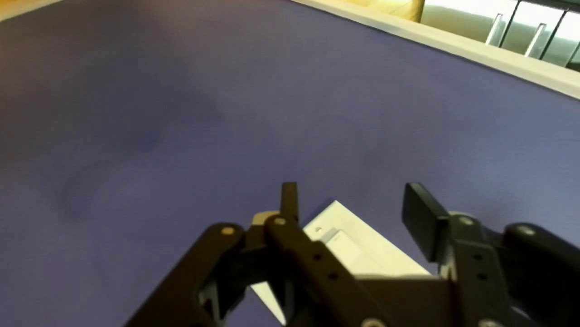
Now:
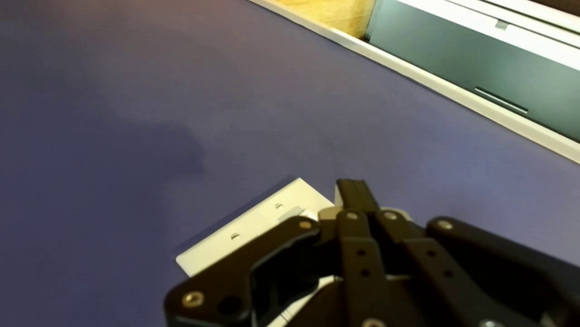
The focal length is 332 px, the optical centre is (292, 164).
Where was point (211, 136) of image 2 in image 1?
[265, 169]
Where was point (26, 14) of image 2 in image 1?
[124, 78]
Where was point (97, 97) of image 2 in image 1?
[181, 148]
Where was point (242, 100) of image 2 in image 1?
[289, 126]
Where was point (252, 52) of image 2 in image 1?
[297, 68]
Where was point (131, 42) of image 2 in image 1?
[198, 85]
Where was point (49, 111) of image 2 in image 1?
[153, 168]
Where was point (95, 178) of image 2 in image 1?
[188, 220]
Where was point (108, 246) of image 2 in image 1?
hidden
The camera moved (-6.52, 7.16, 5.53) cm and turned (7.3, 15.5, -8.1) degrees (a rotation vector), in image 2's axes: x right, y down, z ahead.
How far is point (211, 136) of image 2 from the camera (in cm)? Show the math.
Match in image 1: (265, 169)
Lens distortion: small
Without the rotation = (265, 169) rotated by (-7.3, -15.5, 8.1) degrees = (166, 203)
Disparity in y = 203 - 136 = 67 px
Pixels from centre = 203 - 164 = 39 px
Depth = (focal length × move down - pixels from centre × move ahead) / disparity = (332 × 7.16 - 39 × 5.53) / 67 = (2377.12 - 215.67) / 67 = 2161.45 / 67 = 32.3 cm
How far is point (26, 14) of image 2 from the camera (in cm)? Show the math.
Match in image 1: (124, 78)
Lens distortion: small
Without the rotation = (124, 78) rotated by (-7.3, -15.5, 8.1) degrees = (13, 77)
Disparity in y = 77 - 14 = 63 px
Pixels from centre = 77 - 164 = -87 px
Depth = (focal length × move down - pixels from centre × move ahead) / disparity = (332 × 7.16 - (-87) × 5.53) / 63 = (2377.12 - (-481.11)) / 63 = 2858.23 / 63 = 45.4 cm
